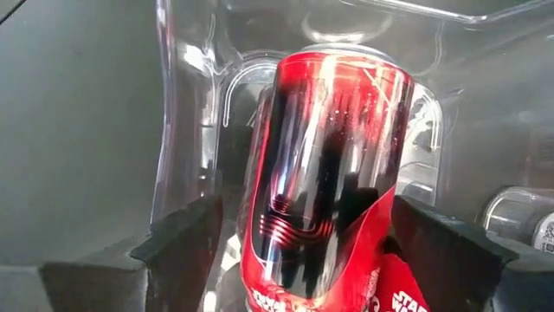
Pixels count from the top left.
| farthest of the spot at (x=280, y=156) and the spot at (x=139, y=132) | the spot at (x=139, y=132) |
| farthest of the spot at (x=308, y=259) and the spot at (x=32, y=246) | the spot at (x=32, y=246) |
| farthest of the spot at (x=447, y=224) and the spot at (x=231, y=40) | the spot at (x=231, y=40) |
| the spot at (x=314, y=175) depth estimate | 3 inches |
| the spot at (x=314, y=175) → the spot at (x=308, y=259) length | 1 inch |
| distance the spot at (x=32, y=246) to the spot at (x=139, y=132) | 3 inches |
